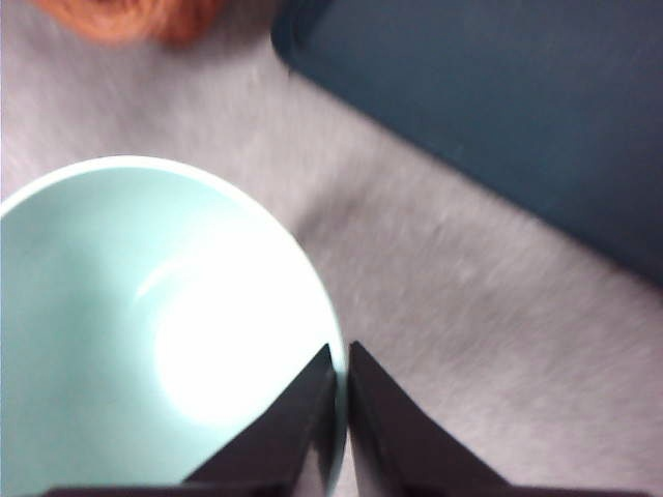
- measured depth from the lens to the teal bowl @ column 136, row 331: 16.9 cm
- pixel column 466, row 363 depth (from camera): 21.5 cm
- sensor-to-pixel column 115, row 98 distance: 27.9 cm
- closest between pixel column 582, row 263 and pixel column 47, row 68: pixel column 582, row 263
